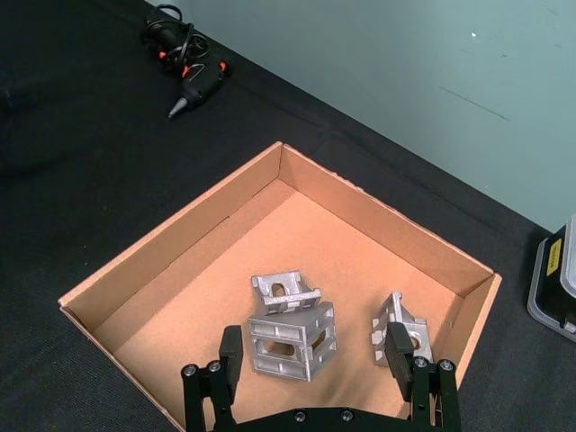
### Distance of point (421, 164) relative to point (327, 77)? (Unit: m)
Around 0.428 m

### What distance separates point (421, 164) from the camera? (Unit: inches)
Around 14.7 in

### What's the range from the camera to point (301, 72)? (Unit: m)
Around 0.766 m

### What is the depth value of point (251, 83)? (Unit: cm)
Around 42.8 cm

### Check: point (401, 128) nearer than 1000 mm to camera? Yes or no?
Yes

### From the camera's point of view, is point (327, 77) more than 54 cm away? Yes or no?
Yes

